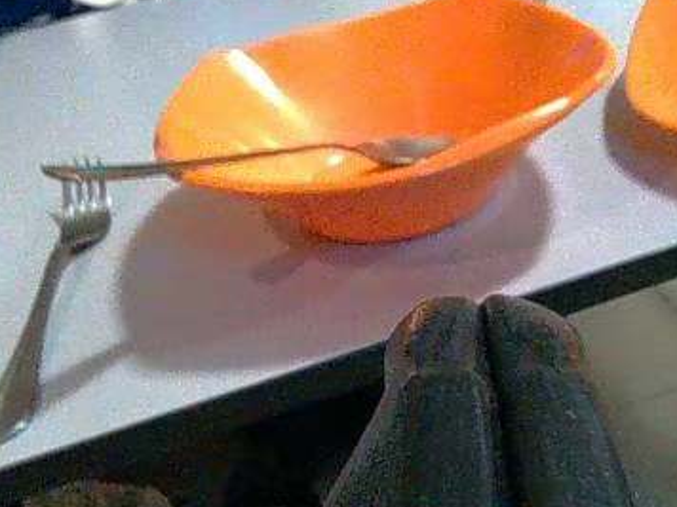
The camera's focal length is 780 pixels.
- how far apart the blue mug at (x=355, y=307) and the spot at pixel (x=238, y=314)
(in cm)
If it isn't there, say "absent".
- absent
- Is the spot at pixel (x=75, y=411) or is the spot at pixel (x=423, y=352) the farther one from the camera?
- The spot at pixel (x=75, y=411)
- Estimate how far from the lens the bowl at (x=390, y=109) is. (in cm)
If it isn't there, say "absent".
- 37.4 centimeters
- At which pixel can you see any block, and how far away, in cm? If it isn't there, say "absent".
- absent
